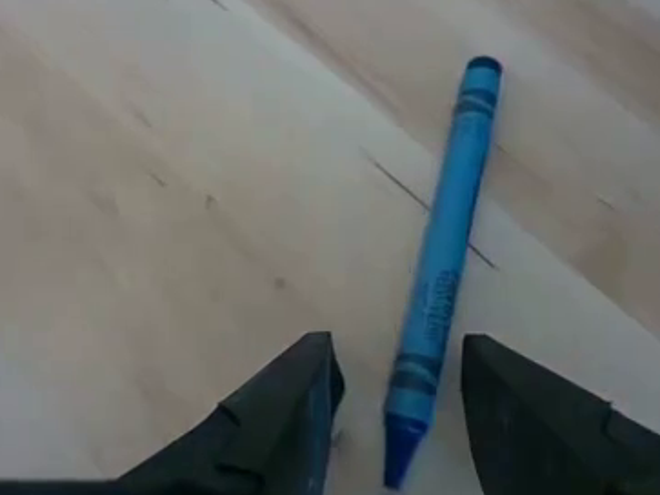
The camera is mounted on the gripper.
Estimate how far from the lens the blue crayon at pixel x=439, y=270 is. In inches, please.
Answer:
roughly 4.4 inches
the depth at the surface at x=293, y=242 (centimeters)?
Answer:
roughly 11.8 centimeters
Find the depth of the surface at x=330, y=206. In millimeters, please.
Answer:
roughly 121 millimeters
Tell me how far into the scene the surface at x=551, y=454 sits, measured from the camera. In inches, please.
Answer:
roughly 2.7 inches
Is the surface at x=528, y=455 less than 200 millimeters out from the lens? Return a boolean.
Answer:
true
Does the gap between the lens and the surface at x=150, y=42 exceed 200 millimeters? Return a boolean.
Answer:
false
